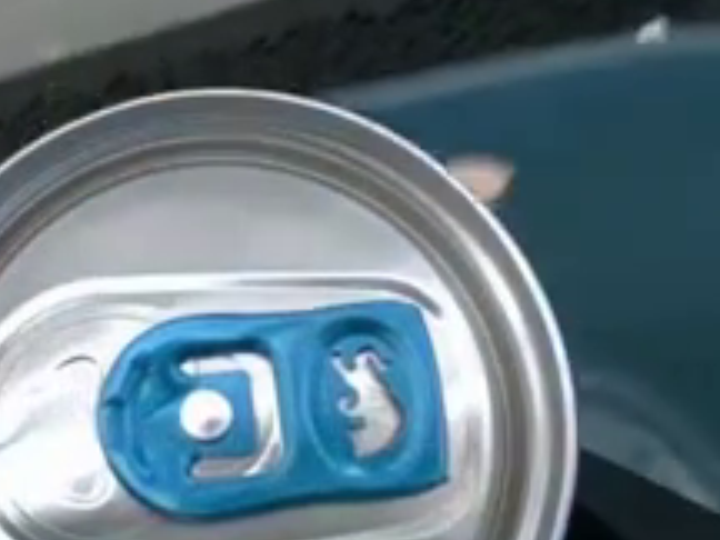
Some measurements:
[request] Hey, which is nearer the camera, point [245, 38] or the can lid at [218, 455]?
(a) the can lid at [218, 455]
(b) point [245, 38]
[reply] a
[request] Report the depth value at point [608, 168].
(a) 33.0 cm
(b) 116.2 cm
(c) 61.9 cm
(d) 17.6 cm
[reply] d
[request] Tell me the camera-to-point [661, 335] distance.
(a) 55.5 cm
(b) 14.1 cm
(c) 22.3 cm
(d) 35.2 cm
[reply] c
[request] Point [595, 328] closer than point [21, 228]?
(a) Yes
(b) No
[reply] b
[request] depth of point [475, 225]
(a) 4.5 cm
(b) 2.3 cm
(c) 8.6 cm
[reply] c
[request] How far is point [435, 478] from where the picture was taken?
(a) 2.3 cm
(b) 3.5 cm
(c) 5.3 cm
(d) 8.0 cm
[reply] d
